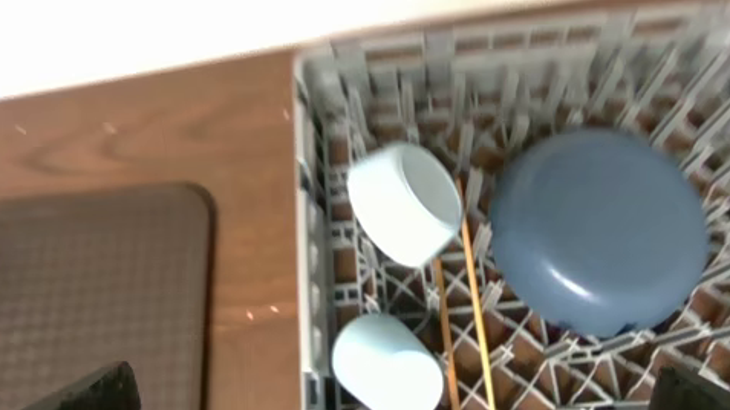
<question>How far would I have to move to get from the large blue bowl at pixel x=599, y=227 to the rack at pixel x=311, y=257 in a straight line, in m?</question>
<answer>0.248</answer>
<question>How far apart are point x=697, y=380 and point x=25, y=236 in real space, point to point, in m?</question>
<answer>0.670</answer>
<question>Please report the distance between the lens and the large blue bowl at pixel x=599, y=227. I need it in m.</question>
<answer>0.404</answer>
<question>Is the rack at pixel x=311, y=257 in excess of 0.2 metres from the lens? Yes or no?</question>
<answer>Yes</answer>
<question>Is point x=49, y=303 or point x=697, y=380 the nearer one?</question>
<answer>point x=697, y=380</answer>
<question>Estimate, in the real 3D scene, the distance from point x=286, y=63 to point x=576, y=80. I need it in m.</question>
<answer>0.352</answer>
